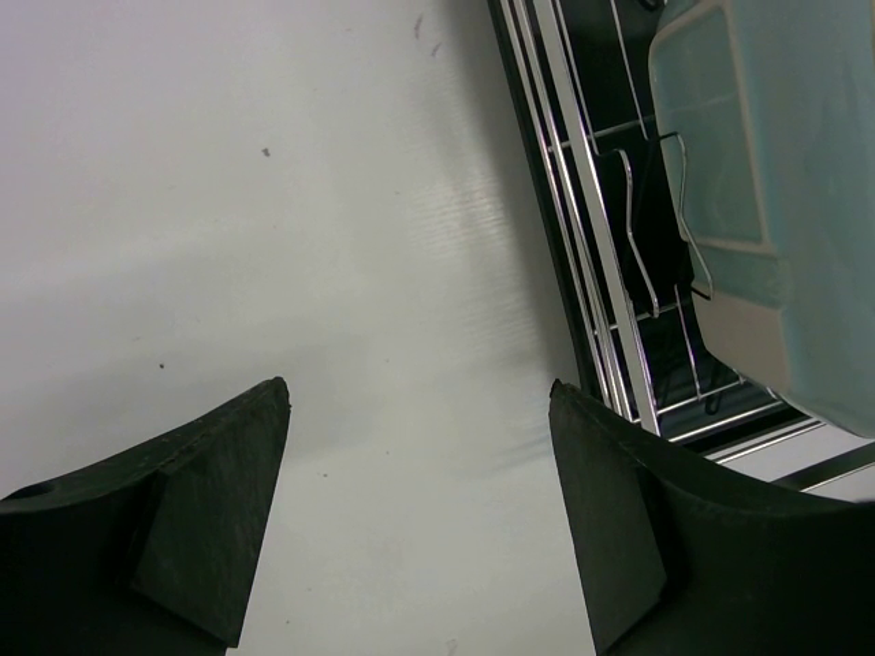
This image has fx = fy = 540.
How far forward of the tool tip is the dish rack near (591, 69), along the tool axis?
21.3 centimetres

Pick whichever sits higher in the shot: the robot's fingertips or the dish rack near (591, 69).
the dish rack near (591, 69)

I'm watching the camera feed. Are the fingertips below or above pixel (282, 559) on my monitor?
above

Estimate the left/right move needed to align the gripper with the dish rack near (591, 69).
9.0 centimetres to the right

